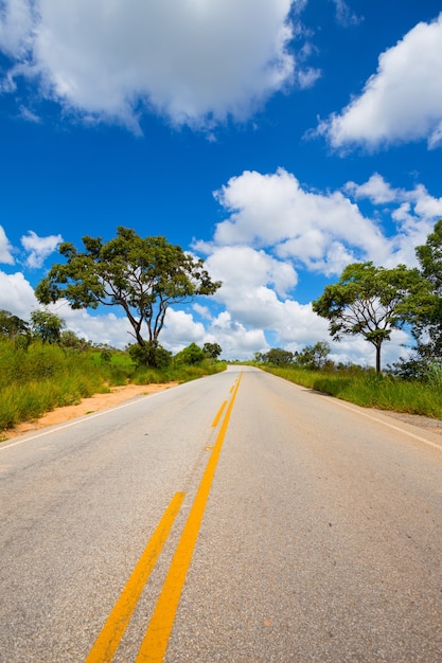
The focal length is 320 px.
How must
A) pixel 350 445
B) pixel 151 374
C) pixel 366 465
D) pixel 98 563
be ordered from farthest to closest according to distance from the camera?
pixel 151 374 > pixel 350 445 > pixel 366 465 > pixel 98 563

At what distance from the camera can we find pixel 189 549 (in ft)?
8.84

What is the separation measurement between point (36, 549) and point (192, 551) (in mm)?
1317

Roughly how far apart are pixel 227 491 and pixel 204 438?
268 cm

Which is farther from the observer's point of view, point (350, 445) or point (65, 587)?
point (350, 445)

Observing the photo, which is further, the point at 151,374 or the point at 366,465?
the point at 151,374

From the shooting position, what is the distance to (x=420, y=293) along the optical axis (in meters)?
16.8

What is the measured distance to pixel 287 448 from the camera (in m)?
5.97

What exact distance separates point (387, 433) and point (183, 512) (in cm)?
596

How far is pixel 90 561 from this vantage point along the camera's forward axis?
2.52 m

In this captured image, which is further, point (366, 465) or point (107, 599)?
point (366, 465)

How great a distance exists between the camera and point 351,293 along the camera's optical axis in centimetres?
1769

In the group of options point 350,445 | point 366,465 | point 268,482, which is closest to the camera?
point 268,482

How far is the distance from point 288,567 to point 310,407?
9.82 meters

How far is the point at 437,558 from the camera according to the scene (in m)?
2.64

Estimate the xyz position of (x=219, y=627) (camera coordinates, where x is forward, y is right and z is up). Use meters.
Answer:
(1.89, -0.01, -1.75)

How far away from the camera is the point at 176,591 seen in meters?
2.18

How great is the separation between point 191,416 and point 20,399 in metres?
5.10

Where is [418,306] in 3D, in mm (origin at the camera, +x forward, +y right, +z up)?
(16422, 10099, 1276)

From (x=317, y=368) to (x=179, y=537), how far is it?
29.4 m

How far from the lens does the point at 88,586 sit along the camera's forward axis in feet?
7.36

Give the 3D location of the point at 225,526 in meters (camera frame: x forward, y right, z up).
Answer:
(3.08, 0.04, -1.88)

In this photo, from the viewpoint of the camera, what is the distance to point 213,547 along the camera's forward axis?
2.73 metres
